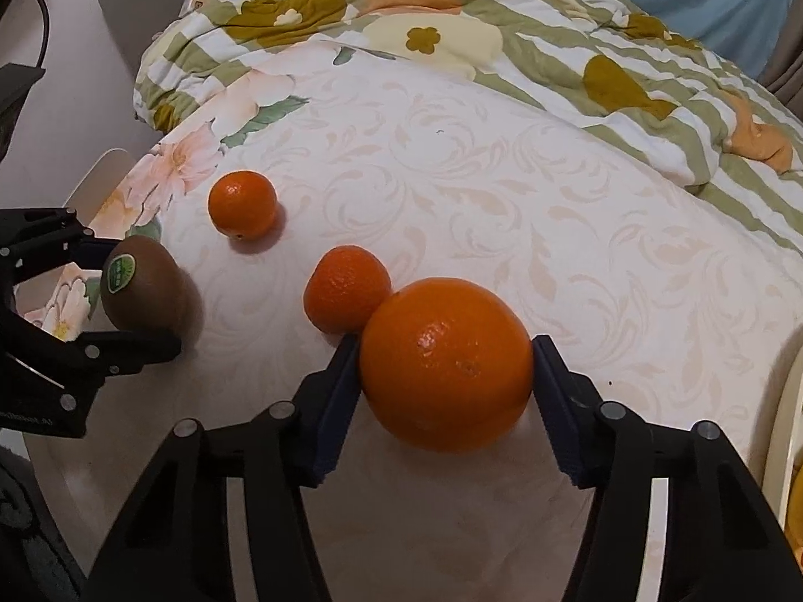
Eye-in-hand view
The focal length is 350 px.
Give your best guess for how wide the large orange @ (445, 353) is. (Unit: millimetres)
~53 millimetres
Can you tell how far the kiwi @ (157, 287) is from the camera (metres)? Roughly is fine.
~0.11 metres
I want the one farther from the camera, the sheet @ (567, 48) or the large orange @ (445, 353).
the sheet
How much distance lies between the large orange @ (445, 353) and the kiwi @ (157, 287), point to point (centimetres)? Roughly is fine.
~13 centimetres
